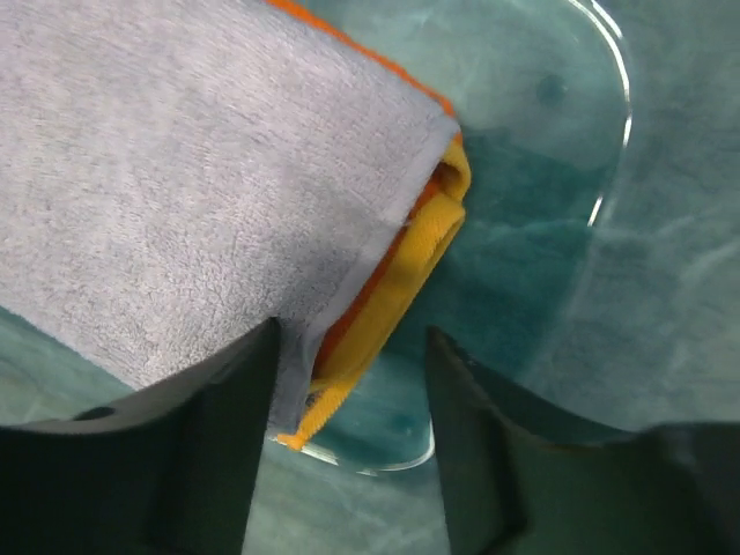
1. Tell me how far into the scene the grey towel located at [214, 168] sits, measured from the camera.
131 millimetres
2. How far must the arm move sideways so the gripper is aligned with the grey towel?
Left 39 millimetres
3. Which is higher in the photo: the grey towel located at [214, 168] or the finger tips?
The grey towel located at [214, 168]
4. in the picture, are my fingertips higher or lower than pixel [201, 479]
Higher
